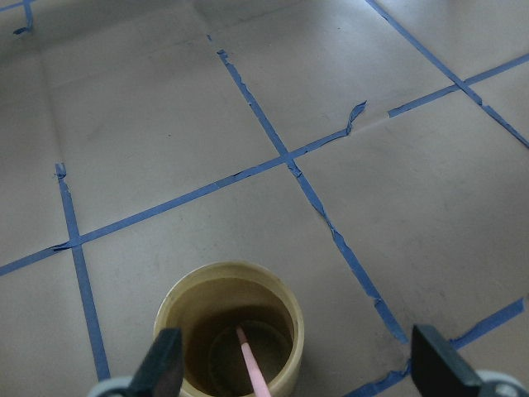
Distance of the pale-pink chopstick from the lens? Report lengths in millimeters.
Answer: It's about 242mm away.
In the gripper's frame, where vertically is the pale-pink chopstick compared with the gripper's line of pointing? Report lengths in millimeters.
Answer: 46mm down.
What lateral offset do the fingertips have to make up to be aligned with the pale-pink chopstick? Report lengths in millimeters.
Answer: For the pale-pink chopstick: 25mm left.
